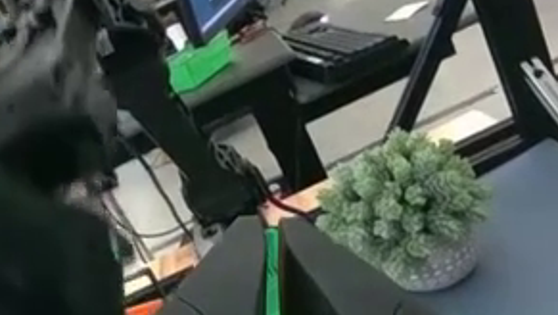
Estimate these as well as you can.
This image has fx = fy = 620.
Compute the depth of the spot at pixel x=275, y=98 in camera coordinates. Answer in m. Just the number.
1.113
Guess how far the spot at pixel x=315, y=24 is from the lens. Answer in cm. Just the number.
142.8
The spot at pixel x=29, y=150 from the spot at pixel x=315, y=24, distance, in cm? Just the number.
123.9
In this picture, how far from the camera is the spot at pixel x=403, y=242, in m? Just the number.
0.547
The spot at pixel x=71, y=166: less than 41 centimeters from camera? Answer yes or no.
Yes
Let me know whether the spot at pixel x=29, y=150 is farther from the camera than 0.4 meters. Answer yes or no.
No
